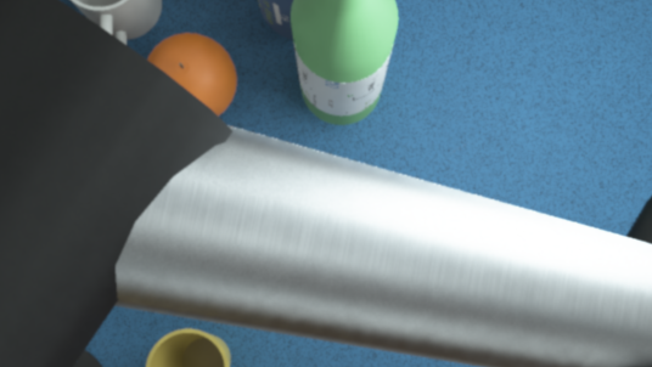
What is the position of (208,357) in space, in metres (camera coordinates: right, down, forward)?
(-0.106, 0.158, 0.683)

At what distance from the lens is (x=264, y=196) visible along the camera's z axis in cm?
23.1

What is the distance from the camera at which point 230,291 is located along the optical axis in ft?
0.761

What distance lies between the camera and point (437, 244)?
253 millimetres

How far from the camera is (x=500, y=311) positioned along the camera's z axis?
10.36 inches

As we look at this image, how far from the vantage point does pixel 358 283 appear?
0.796 feet

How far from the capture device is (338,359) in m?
0.685

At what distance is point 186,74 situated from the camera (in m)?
0.646

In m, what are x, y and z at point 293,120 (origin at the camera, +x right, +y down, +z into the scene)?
(-0.030, -0.059, 0.716)

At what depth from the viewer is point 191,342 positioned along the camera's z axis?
68.3cm

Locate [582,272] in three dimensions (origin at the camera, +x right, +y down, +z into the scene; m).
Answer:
(0.096, 0.034, 0.277)

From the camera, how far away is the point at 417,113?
716 millimetres
